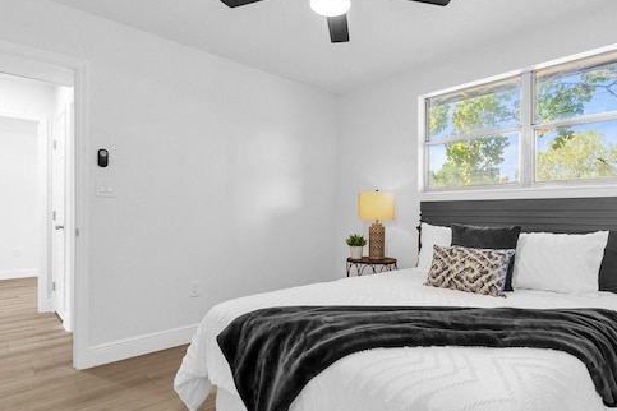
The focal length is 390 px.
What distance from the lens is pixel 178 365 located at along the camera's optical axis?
298cm

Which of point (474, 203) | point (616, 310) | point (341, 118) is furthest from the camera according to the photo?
point (341, 118)

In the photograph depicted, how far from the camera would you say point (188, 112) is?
3545mm

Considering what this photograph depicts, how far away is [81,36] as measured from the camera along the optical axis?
302 centimetres

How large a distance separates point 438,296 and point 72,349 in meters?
2.99

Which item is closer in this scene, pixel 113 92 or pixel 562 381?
pixel 562 381

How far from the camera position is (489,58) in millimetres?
3226

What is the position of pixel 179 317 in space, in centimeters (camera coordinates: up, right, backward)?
(-97, -110, -347)

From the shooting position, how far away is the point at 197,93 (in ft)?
11.8

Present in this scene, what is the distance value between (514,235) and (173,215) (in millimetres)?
2708

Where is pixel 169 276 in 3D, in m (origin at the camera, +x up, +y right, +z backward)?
(-0.60, -1.17, -3.42)

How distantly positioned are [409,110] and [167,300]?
2.87m

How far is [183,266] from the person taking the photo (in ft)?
11.5

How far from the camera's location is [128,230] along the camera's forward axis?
321 cm

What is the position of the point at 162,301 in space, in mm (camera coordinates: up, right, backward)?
(-809, -1206, -3376)

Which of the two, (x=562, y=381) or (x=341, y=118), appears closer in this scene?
(x=562, y=381)

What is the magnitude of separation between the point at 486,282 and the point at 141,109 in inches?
114

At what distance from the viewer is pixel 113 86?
3.16m

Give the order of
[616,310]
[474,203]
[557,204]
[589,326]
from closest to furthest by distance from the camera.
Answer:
[589,326] < [616,310] < [557,204] < [474,203]

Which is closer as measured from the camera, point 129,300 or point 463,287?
point 463,287

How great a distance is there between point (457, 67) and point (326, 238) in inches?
90.8

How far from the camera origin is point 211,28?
10.5 ft

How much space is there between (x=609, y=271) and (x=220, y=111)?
11.0ft
